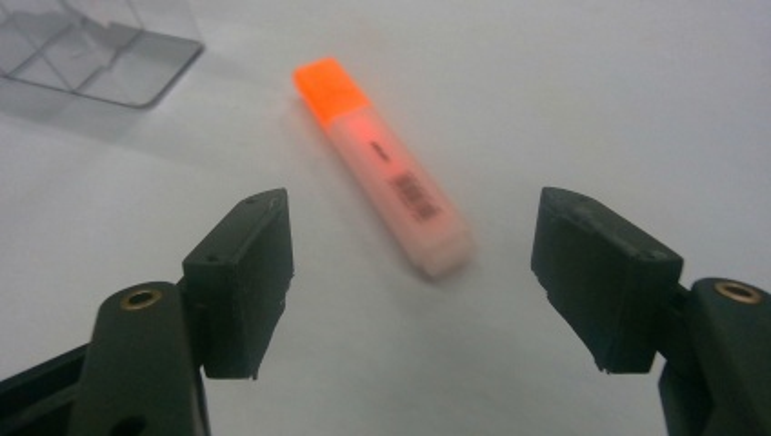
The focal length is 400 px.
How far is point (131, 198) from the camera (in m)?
0.17
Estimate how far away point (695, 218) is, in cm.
16.5
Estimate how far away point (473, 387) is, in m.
0.13
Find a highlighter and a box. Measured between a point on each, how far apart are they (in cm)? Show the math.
Highlighter: pixel (382, 164), depth ≈ 15.9 cm
Box: pixel (100, 55), depth ≈ 17.1 cm
Offset in the image plane ≈ 13.2 cm
Depth offset = 17.1 − 15.9 = 1.2 cm
Straight-line distance = √(offset in the image plane² + depth offset²) = √(13.2² + 1.2²) = 13.3 cm
